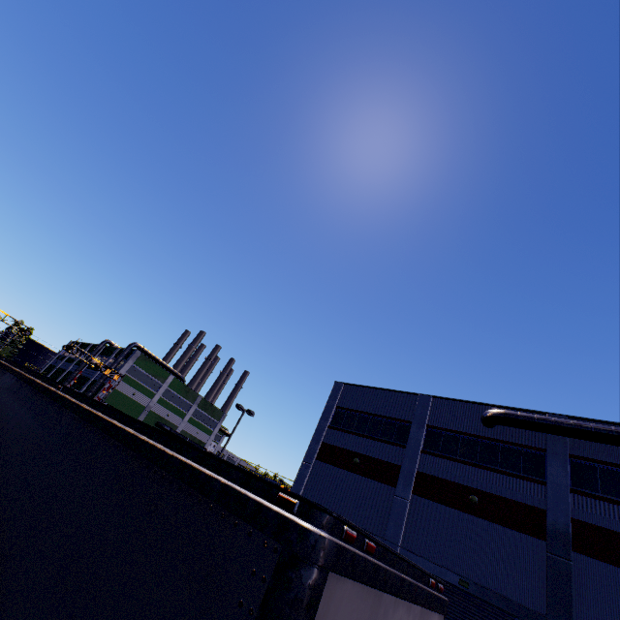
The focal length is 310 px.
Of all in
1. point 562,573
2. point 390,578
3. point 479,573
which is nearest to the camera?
point 390,578

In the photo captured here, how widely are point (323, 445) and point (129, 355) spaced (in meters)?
45.4

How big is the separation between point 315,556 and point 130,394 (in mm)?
63080

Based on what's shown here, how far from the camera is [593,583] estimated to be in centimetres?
1421

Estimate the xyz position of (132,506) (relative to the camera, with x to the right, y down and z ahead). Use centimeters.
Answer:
(-126, 139, 220)

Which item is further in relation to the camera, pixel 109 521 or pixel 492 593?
pixel 492 593

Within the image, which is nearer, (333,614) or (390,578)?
(333,614)

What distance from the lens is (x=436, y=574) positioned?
1703 cm

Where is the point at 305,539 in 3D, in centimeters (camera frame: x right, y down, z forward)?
(-2, 110, 148)

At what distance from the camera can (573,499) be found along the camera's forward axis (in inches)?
644

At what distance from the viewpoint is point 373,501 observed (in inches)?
829

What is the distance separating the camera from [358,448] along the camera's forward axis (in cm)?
2408

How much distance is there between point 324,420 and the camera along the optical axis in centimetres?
2706

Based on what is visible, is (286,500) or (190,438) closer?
(286,500)

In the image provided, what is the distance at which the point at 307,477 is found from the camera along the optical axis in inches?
965

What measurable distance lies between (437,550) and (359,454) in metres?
7.41

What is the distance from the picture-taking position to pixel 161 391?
5831cm

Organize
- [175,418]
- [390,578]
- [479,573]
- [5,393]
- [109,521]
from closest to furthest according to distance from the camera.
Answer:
[390,578] < [109,521] < [5,393] < [479,573] < [175,418]

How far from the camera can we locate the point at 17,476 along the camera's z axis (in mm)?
3334

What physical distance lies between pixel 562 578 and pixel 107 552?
2136cm

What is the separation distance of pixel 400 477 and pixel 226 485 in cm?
2269

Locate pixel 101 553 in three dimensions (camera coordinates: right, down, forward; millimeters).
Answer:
(-1377, 1607, 2045)

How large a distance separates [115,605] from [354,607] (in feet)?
4.37
